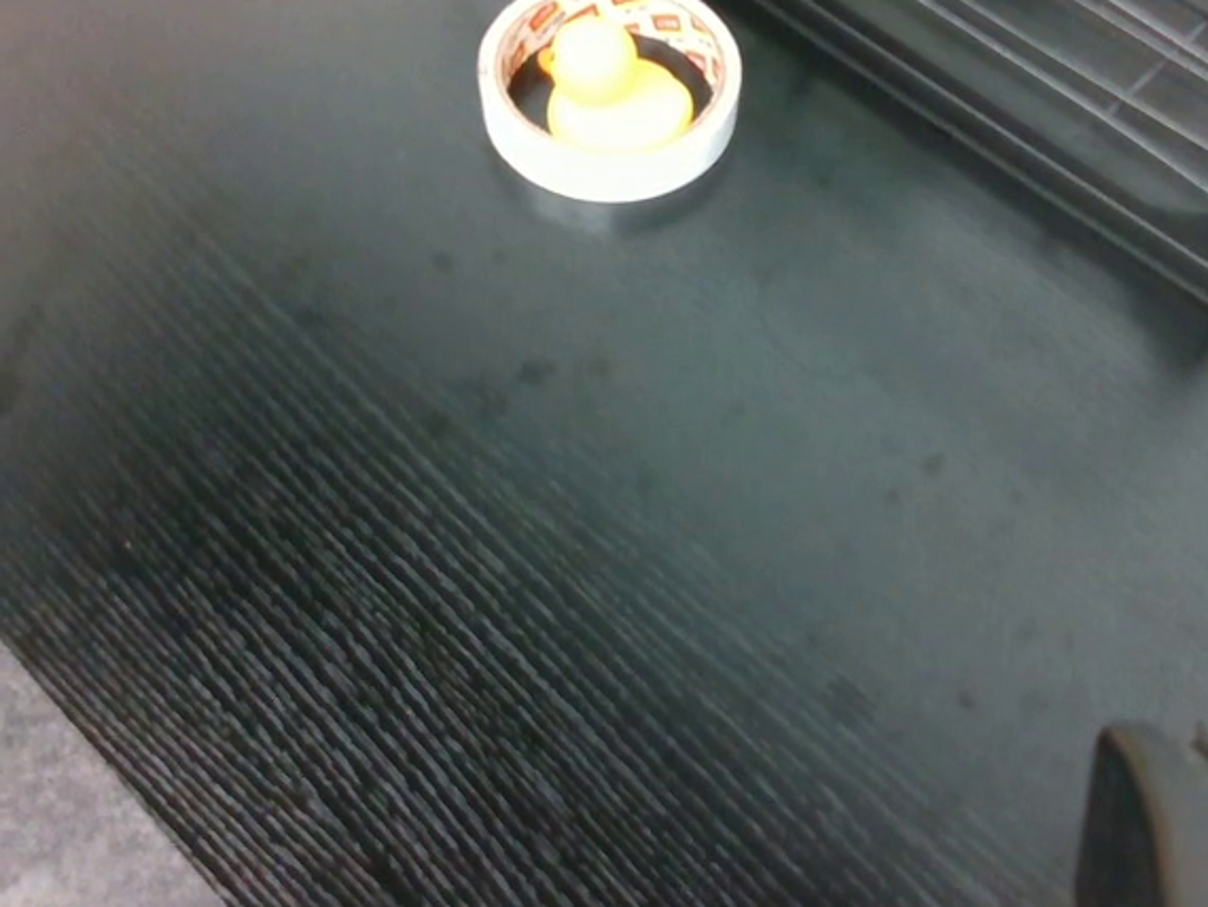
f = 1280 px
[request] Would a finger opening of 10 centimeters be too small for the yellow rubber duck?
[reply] no
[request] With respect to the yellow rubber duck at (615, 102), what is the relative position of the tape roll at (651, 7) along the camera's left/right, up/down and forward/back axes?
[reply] right: 1.2 centimeters, then up: 4.6 centimeters, then forward: 3.8 centimeters
